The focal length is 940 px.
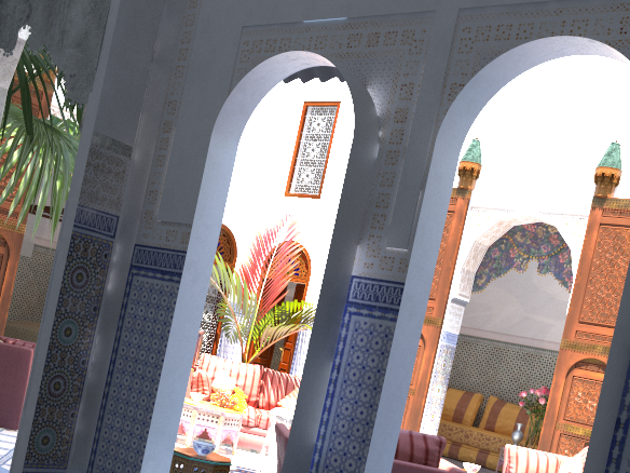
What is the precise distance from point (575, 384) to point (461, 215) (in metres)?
1.79

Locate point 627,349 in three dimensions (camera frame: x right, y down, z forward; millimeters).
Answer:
(825, 302, 2552)

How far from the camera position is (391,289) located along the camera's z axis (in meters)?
3.08

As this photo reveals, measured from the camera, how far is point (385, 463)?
2.90 m

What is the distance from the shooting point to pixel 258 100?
3613 millimetres

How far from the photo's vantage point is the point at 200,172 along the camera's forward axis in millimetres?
3733

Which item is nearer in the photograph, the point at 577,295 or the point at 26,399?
the point at 26,399

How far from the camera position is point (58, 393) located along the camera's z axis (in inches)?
150

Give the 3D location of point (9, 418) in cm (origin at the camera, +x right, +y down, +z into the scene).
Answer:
(-192, 114, 574)

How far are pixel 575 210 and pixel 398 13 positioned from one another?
15.8 ft

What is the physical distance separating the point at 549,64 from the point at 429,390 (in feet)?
9.45

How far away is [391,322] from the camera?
10.0 feet

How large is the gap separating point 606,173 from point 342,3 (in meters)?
4.63

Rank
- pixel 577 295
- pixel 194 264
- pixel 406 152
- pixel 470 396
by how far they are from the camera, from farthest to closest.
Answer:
pixel 470 396
pixel 577 295
pixel 194 264
pixel 406 152

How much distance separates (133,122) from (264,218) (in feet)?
18.8

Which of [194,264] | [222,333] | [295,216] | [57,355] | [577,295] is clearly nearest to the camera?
[194,264]

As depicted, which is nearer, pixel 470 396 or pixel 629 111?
pixel 629 111

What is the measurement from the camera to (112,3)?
3832mm

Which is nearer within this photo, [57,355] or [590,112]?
[57,355]

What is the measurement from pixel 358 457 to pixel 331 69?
1998 mm

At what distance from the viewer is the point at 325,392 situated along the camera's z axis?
3.14 metres

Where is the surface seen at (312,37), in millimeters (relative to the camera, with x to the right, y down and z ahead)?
(-15, -709, 3531)

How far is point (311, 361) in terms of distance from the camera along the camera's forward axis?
3065 mm
